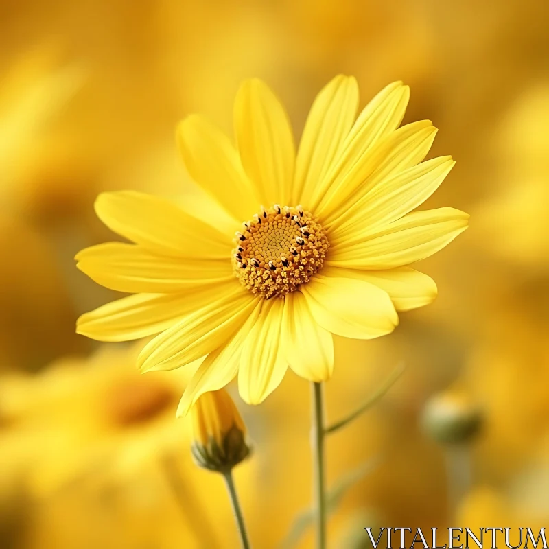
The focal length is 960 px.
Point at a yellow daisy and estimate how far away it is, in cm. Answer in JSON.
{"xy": [276, 240], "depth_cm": 15.0}
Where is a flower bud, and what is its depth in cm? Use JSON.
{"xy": [217, 432], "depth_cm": 14.6}
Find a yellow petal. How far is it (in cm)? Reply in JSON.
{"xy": [146, 313], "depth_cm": 14.6}
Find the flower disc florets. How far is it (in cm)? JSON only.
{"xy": [278, 250], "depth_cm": 14.9}
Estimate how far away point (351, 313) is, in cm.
13.3
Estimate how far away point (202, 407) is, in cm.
14.6
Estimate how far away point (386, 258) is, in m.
0.136
